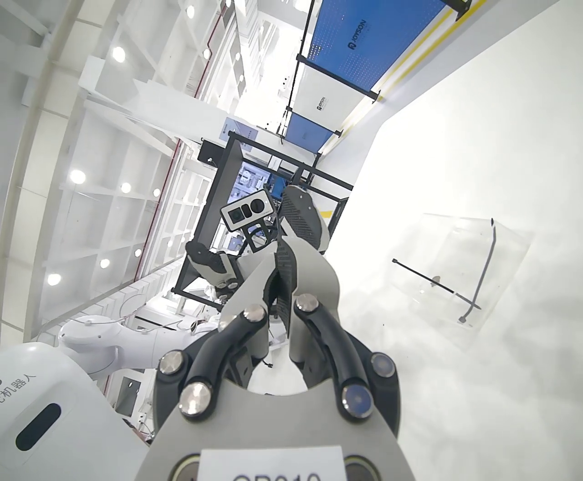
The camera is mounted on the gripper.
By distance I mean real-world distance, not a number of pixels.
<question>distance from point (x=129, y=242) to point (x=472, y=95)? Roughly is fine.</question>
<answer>Just about 5.2 m.</answer>
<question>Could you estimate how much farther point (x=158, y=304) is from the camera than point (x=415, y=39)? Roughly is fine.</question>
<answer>Close to 3.6 m.</answer>
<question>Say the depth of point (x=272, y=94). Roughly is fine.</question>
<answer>About 5.0 m.</answer>
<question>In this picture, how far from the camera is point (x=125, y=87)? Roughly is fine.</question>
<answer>Around 2.7 m.</answer>
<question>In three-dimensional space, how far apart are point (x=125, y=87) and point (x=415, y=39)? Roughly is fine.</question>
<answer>Somewhere around 3.2 m.</answer>
